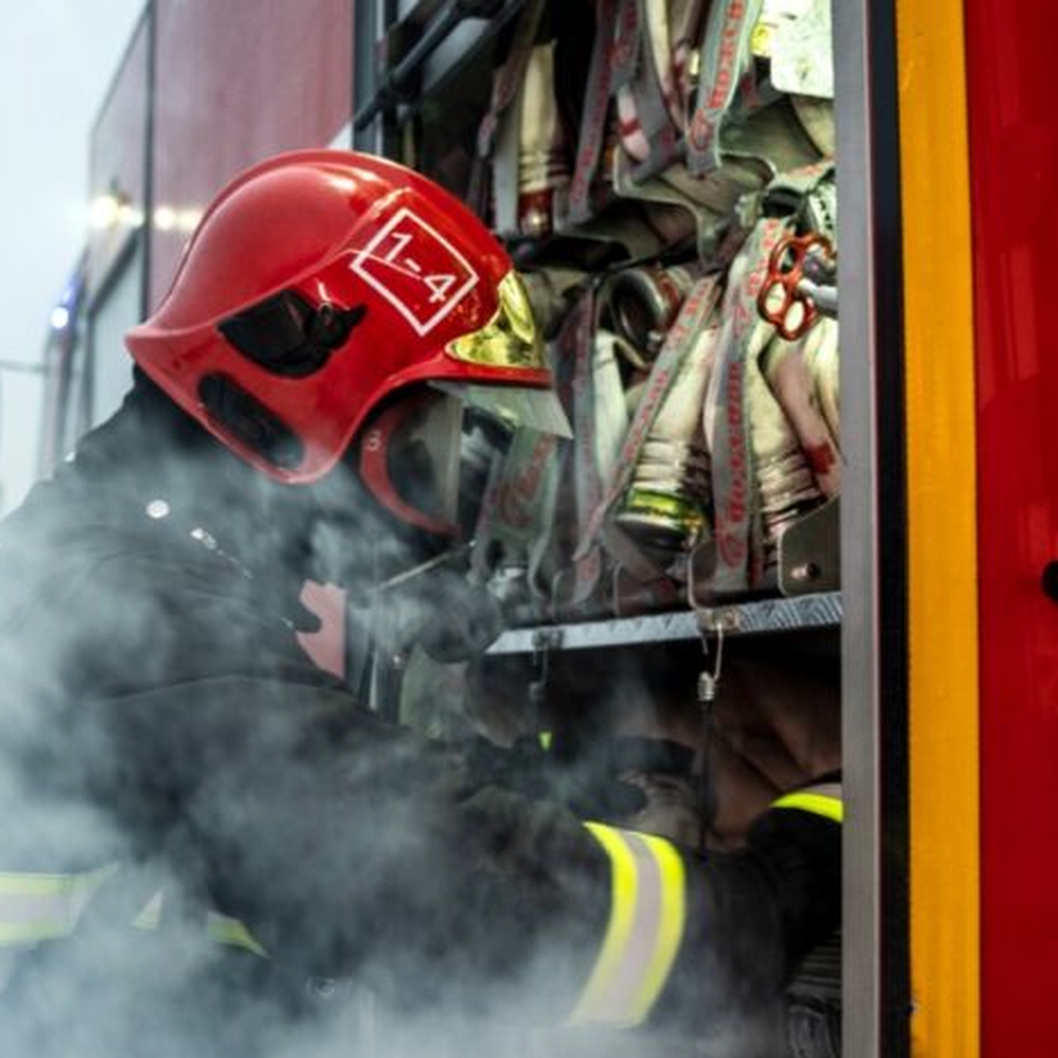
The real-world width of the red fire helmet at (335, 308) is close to 24.4 centimeters.
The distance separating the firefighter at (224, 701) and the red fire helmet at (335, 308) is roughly 39.7 centimeters.
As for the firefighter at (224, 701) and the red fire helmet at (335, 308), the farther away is the red fire helmet.
